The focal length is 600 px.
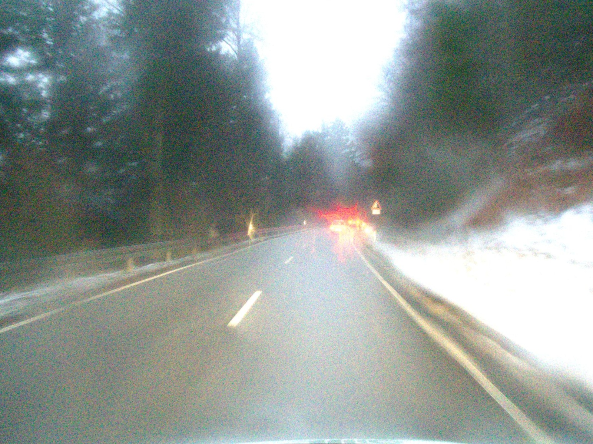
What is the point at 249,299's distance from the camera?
35.4ft

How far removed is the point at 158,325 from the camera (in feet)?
28.4

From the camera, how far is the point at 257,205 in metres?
63.0

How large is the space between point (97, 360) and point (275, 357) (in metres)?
1.90

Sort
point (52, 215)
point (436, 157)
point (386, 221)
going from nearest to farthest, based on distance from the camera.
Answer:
point (52, 215)
point (436, 157)
point (386, 221)

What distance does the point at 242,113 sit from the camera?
48.4 meters

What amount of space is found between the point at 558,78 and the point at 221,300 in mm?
12852

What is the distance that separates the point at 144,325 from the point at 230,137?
40.1m

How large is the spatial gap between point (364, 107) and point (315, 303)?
143ft

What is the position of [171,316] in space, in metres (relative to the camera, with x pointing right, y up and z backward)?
(-1.89, -1.38, -9.20)

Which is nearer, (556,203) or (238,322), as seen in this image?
(238,322)

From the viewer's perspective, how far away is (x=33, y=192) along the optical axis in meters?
20.2

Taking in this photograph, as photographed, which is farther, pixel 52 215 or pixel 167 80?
pixel 167 80

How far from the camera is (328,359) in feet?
22.1

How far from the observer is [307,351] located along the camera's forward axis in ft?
22.6

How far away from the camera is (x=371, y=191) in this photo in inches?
1784

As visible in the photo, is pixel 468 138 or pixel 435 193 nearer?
pixel 468 138

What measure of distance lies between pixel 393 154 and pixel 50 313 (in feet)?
123

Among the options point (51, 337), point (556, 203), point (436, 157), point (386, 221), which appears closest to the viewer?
point (51, 337)

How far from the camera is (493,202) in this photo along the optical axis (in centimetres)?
1746

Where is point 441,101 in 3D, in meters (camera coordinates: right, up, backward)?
(6.34, 5.04, -25.90)

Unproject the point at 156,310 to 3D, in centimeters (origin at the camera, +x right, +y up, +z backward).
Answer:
(-230, -139, -1003)

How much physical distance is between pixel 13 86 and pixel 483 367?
39.0 meters
